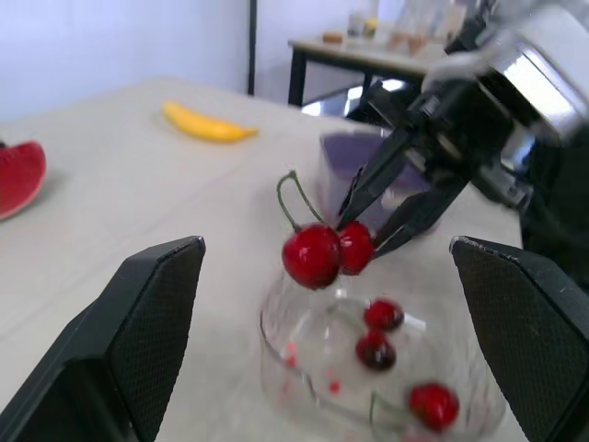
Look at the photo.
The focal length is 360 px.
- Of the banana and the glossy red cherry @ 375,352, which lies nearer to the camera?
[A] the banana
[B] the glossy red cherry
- [B] the glossy red cherry
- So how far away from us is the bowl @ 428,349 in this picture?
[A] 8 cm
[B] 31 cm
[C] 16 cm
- [B] 31 cm
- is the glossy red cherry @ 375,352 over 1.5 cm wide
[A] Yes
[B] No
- [A] Yes
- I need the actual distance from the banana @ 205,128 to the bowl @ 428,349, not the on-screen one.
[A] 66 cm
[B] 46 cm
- [B] 46 cm
